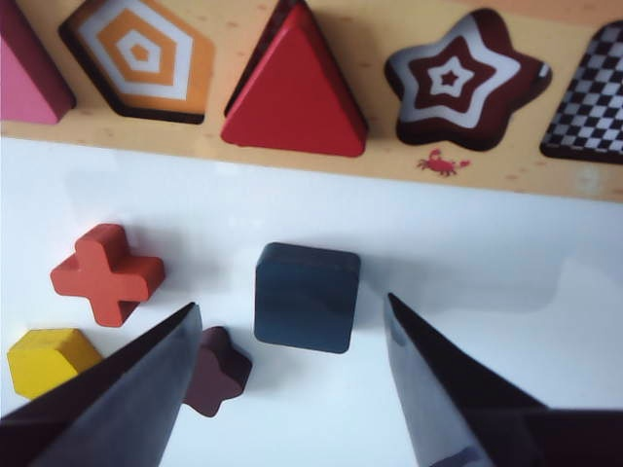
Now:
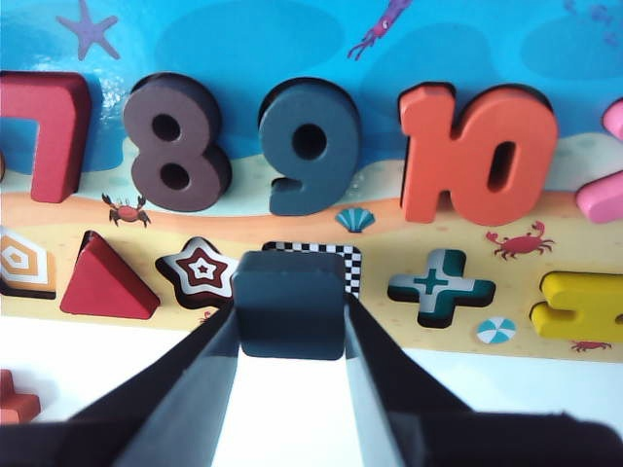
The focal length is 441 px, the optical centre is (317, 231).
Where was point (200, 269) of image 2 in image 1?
[444, 77]
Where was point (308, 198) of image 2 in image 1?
out of view
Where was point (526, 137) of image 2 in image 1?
out of view
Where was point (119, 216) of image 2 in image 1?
out of view
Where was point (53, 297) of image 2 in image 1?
[196, 121]
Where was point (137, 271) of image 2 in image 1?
[349, 78]
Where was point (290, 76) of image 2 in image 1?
out of view
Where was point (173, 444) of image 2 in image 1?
out of view
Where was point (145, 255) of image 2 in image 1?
[374, 46]
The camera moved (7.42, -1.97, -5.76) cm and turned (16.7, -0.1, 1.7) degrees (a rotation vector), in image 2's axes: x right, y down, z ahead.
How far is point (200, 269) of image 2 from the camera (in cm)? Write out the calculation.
Same point in image 1: (444, 77)
Lens distortion: small
Corrected for the turn = (444, 77) rotated by (-16.7, 0.1, -1.7) degrees = (435, 208)
Shift in x = 435 - 200 = 235 px
Pixels from centre = 435 - 317 = 118 px
Depth = (focal length × move right - pixels from centre × move ahead) / shift = (441 × 7.42 - 118 × (-5.76)) / 235 = (3272.22 - (-679.68)) / 235 = 3951.9 / 235 = 16.8 cm
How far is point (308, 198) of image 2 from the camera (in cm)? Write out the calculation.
Same point in image 1: out of view, so can't triangulate
Depth ≈ 13.3 cm
